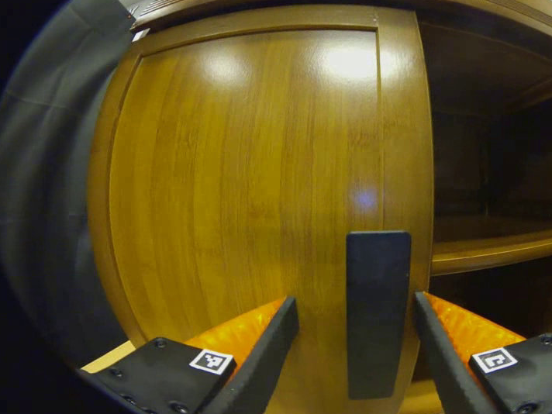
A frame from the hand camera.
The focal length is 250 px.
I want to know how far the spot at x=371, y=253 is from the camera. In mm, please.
126 millimeters
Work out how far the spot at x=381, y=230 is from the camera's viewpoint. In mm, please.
139 millimeters
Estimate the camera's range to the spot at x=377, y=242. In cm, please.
12.6 centimeters
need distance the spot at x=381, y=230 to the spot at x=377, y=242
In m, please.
0.016 meters
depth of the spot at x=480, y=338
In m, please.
0.066 meters
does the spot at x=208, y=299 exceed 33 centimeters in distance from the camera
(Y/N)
N
